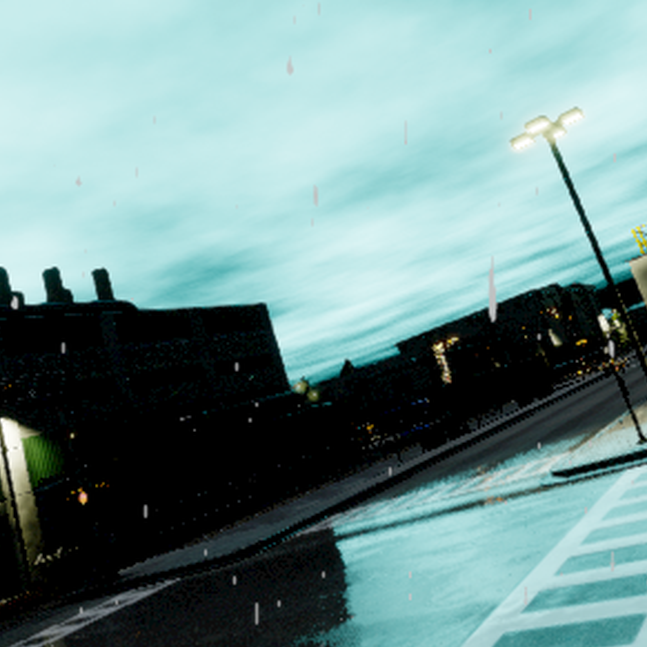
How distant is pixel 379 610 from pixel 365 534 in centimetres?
895

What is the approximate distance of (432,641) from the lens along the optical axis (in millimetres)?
10177

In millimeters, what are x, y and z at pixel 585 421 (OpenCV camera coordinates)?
(11864, 4231, 31948)

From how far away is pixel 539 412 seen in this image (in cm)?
4828

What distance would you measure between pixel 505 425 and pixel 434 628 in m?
36.2

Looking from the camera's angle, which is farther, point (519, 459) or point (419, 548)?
point (519, 459)

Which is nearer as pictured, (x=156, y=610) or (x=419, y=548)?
(x=419, y=548)

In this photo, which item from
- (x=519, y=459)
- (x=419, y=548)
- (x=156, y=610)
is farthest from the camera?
(x=519, y=459)

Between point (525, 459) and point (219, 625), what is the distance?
1381 cm

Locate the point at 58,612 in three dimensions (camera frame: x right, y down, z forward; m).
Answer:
(-9.85, 10.67, 29.10)

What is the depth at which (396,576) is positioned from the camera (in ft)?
48.5

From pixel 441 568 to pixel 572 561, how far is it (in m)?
3.29

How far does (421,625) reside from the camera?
1105cm

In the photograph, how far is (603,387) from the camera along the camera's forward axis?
50627 mm

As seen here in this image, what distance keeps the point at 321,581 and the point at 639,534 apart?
7839 millimetres

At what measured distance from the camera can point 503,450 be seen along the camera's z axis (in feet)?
104

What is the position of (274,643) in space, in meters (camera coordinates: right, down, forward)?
(-0.78, 5.40, 13.08)

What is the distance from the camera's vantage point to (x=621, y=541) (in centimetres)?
1159

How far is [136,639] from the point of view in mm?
18044

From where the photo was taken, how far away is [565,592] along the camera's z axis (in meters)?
10.2

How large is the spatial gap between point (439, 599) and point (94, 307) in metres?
41.7

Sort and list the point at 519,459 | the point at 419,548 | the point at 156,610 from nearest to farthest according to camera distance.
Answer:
the point at 419,548 → the point at 156,610 → the point at 519,459

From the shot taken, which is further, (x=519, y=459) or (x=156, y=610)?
(x=519, y=459)
